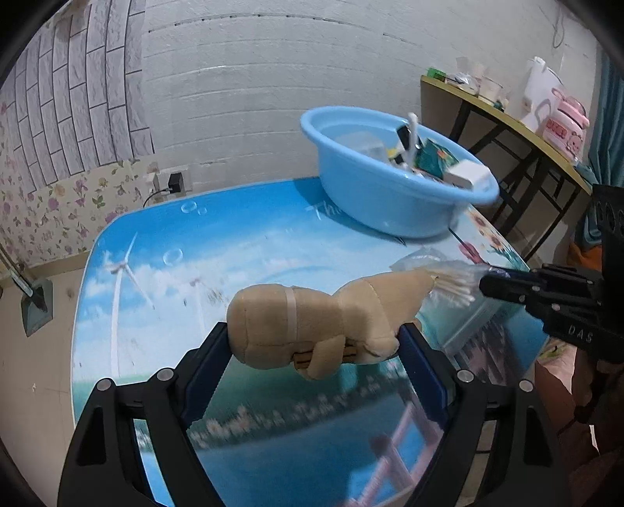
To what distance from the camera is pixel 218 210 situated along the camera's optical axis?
0.852ft

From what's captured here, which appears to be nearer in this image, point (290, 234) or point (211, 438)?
point (211, 438)

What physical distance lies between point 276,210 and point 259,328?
190 millimetres

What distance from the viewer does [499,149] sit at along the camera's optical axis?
605mm

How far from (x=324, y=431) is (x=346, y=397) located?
0.029 m

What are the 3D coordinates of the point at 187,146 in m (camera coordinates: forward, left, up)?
(0.600, 0.386, 0.351)

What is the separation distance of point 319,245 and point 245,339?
0.499 ft

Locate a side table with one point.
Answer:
(507, 117)

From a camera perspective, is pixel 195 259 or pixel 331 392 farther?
pixel 195 259

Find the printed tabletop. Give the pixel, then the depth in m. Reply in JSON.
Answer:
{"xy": [234, 241], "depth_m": 0.230}

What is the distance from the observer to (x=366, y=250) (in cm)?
24.2

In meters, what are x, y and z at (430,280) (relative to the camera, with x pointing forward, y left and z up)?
(0.127, -0.068, -0.012)

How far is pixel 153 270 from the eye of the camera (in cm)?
19.3

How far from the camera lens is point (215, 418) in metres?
0.123

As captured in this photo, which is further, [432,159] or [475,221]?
[475,221]

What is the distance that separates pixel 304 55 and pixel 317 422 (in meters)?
0.774

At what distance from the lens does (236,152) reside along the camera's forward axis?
679 millimetres

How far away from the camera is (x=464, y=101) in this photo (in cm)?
59.9

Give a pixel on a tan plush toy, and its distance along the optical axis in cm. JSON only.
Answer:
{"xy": [304, 316], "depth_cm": 10.7}

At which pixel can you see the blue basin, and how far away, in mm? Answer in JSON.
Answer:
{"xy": [370, 203], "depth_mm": 223}

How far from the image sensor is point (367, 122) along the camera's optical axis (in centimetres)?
32.8

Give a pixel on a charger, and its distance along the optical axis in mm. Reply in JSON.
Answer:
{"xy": [176, 181], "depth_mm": 632}
